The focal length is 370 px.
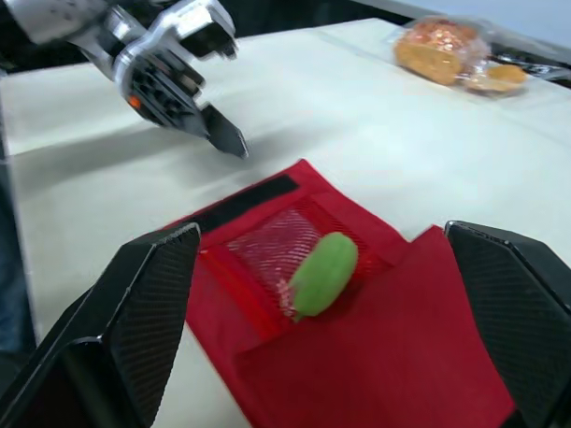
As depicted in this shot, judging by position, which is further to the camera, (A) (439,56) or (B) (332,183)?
(A) (439,56)

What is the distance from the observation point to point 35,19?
0.281 metres

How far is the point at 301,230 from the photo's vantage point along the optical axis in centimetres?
31.1

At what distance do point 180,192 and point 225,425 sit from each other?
216 millimetres

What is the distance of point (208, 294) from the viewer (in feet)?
0.871

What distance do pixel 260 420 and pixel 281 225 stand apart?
0.155m

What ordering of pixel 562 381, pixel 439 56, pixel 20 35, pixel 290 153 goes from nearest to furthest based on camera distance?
pixel 562 381
pixel 20 35
pixel 290 153
pixel 439 56

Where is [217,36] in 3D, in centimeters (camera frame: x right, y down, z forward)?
(-5.7, -14.8, 30.4)

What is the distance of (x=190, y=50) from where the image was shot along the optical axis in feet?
1.031

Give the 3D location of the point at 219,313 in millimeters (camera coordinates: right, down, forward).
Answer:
(-46, 69, 254)

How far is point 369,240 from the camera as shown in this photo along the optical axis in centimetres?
30.4

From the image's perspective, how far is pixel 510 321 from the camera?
7.2 centimetres

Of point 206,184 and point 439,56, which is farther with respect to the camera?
point 439,56

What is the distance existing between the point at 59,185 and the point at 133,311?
36.2 centimetres

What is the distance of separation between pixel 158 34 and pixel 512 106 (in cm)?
49.3

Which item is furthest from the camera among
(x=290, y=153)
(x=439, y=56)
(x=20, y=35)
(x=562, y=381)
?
(x=439, y=56)

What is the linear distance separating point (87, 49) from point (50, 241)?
0.553ft

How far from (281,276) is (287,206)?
8.3cm

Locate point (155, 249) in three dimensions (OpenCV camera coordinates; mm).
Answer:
(-27, 7, 75)

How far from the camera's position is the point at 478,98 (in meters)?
0.541

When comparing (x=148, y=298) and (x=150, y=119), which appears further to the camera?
(x=150, y=119)

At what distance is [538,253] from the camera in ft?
0.234

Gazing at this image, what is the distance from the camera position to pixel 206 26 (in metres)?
0.292
